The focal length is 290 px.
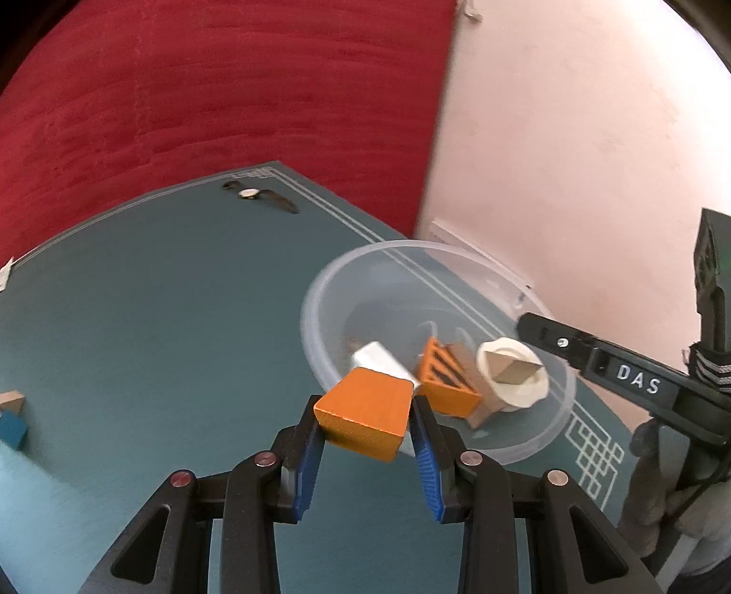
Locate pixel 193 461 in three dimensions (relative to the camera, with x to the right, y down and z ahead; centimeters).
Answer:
(-10.7, 9.7, 13.7)

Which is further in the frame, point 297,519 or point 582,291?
point 582,291

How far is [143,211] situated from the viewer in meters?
0.374

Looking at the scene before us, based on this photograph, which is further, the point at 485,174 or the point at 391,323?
the point at 485,174

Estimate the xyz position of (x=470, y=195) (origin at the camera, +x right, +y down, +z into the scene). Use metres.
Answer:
(0.312, -0.313, 0.817)

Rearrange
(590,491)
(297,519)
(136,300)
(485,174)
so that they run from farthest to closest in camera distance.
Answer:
(485,174)
(136,300)
(590,491)
(297,519)

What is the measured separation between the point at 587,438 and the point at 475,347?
0.138 m

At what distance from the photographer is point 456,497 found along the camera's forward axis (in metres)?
0.061

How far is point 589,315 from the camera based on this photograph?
599 millimetres

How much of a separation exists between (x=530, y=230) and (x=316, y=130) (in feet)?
1.953

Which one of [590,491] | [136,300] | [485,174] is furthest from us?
[485,174]

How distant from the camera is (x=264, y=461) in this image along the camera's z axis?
2.85 inches

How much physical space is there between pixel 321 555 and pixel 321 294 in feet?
0.572

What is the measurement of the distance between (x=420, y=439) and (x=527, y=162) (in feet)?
2.578

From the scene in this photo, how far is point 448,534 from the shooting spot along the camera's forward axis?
0.124 m

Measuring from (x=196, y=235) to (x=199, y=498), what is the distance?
1.137 feet

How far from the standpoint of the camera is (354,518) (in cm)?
12.9

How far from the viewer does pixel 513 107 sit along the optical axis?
59.2 centimetres

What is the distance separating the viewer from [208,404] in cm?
16.9

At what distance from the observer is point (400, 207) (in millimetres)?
911

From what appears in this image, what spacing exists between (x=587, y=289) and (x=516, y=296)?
0.515 meters

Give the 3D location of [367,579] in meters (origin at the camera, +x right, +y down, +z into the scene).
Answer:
(0.000, 0.147, 0.101)

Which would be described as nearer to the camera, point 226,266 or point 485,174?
point 226,266
